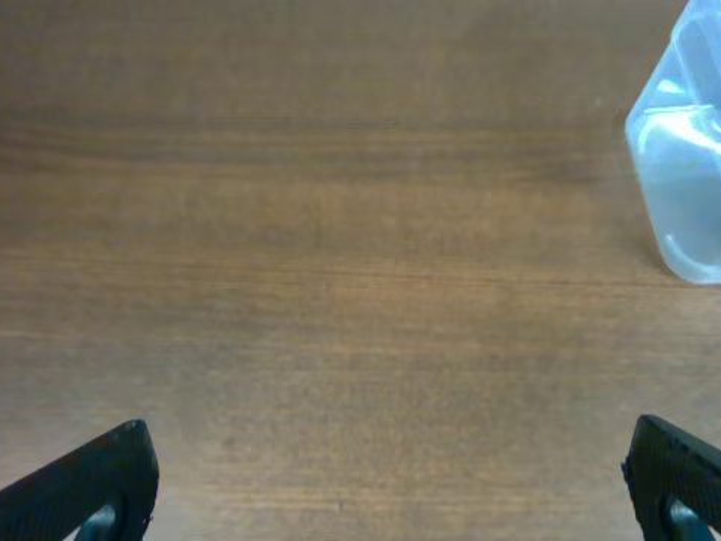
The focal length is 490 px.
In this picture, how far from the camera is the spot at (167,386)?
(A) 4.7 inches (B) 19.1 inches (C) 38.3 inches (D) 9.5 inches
D
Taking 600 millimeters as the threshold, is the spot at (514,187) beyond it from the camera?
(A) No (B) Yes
A
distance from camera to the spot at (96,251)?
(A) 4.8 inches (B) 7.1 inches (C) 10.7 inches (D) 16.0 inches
C
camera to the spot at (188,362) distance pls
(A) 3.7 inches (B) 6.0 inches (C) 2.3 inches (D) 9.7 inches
D
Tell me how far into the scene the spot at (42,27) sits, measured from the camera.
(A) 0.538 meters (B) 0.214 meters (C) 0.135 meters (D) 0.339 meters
D
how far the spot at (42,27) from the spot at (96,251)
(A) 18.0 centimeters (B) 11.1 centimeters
A
